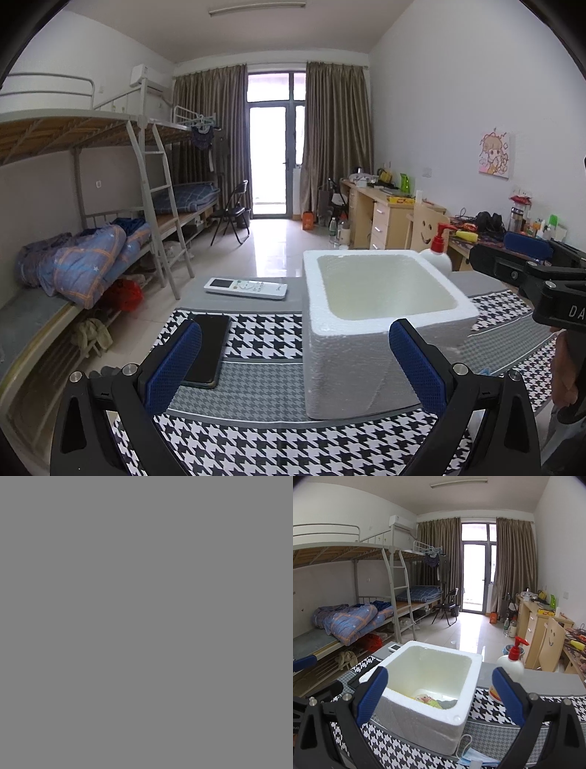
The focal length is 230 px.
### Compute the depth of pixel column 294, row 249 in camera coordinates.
2.64 m.

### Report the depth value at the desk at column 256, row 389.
0.26 m.

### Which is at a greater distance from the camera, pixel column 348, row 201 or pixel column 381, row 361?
Pixel column 348, row 201.

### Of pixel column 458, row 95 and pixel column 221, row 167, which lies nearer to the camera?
Pixel column 458, row 95.

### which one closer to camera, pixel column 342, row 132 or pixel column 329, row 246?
Pixel column 329, row 246.

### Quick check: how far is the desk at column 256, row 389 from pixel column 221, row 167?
3.42 m.

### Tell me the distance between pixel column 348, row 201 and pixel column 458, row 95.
1.92 m.

